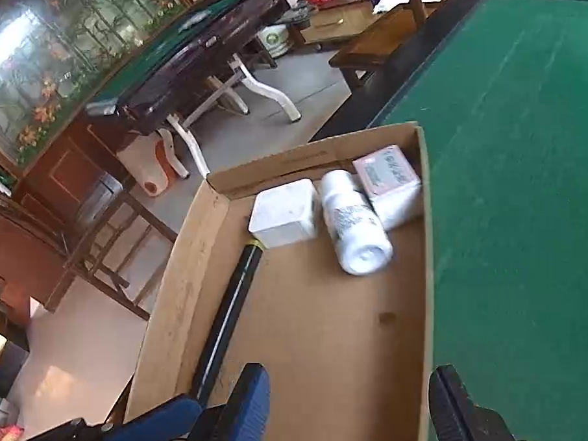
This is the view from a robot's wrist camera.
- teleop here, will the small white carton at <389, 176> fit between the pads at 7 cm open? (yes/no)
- yes
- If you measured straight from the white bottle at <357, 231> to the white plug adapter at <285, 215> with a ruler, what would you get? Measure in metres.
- 0.071 m
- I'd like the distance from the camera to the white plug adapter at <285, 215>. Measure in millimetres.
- 290 mm
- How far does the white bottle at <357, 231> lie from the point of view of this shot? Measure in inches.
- 9.6 in
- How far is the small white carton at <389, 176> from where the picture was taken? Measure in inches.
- 10.1 in
